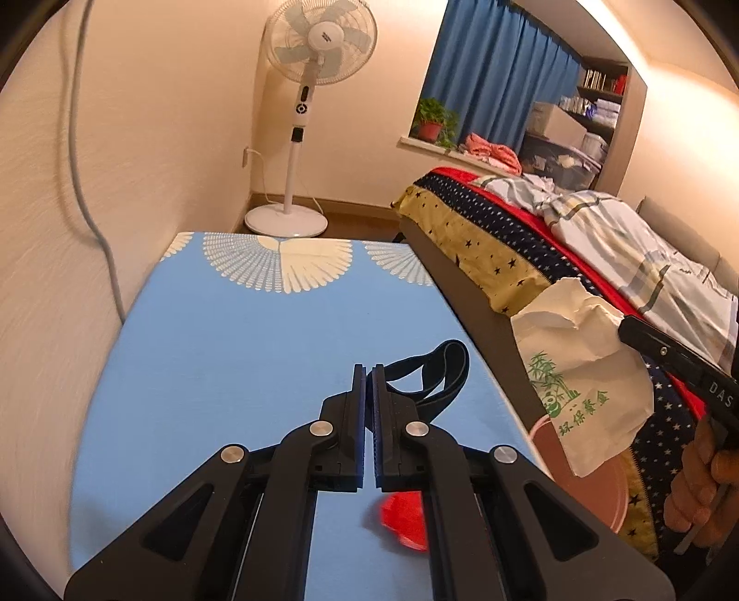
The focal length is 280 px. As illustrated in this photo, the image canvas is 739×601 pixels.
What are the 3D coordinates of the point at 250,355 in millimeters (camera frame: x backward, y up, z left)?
(-290, -59, 132)

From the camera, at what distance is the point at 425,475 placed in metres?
0.06

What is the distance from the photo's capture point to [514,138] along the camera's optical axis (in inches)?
78.53

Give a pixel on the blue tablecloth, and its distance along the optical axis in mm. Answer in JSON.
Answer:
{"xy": [231, 361], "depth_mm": 276}

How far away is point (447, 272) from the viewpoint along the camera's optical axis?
866 mm

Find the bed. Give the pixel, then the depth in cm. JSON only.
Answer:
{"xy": [531, 241], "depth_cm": 56.0}

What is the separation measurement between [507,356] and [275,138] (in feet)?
4.49

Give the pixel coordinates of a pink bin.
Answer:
(596, 481)

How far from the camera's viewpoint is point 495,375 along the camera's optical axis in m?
0.64

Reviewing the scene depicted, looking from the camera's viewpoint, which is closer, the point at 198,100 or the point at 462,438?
the point at 462,438

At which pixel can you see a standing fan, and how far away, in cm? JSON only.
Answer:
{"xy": [300, 139], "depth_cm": 105.8}

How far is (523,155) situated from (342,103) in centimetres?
183.6

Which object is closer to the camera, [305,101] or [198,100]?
[198,100]

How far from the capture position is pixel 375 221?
5.113 feet

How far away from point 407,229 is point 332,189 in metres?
0.55

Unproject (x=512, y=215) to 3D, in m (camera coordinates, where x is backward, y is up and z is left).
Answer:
(-0.639, 0.222, -0.362)

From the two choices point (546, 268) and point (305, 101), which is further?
point (305, 101)

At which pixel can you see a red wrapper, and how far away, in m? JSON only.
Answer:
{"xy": [407, 523], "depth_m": 0.167}

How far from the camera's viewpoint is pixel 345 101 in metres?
1.15

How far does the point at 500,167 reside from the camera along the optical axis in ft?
5.08

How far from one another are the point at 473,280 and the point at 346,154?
101.0cm

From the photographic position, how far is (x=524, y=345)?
195mm

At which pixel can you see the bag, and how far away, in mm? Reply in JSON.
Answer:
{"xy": [582, 384], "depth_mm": 162}
